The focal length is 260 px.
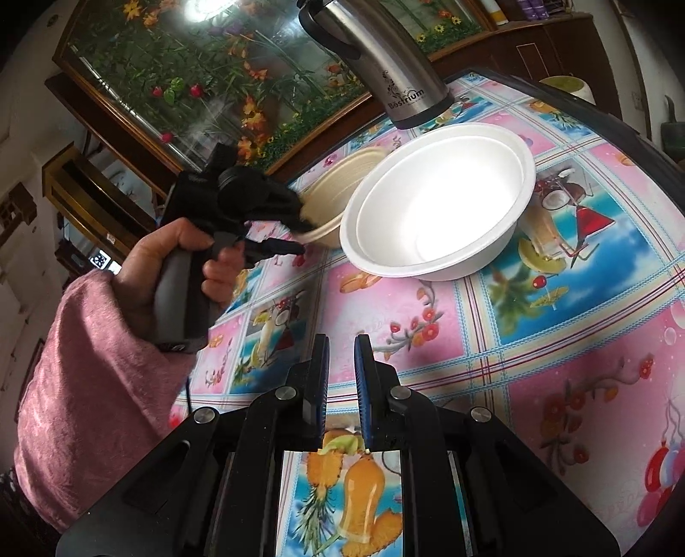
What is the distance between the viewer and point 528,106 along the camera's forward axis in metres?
0.210

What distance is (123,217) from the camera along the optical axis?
1.733 metres

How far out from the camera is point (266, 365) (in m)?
0.263

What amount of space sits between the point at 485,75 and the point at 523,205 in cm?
45.0

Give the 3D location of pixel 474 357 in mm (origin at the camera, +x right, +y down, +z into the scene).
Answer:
(77, 44, 132)

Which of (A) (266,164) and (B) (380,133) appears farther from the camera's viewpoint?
(A) (266,164)

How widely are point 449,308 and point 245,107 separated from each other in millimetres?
1400

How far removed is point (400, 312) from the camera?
190mm

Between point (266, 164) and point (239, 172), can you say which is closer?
point (239, 172)

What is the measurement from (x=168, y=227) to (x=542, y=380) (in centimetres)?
25.2

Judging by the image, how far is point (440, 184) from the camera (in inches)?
8.34

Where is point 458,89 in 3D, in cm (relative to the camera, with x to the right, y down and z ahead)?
(22.5, -35.8, 36.3)

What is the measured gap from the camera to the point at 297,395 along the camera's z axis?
75 mm

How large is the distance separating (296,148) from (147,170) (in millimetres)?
1066

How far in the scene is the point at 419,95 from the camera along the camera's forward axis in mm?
326

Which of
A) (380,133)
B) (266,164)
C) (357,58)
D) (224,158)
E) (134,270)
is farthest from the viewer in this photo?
(266,164)

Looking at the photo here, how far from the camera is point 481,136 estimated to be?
0.525 feet
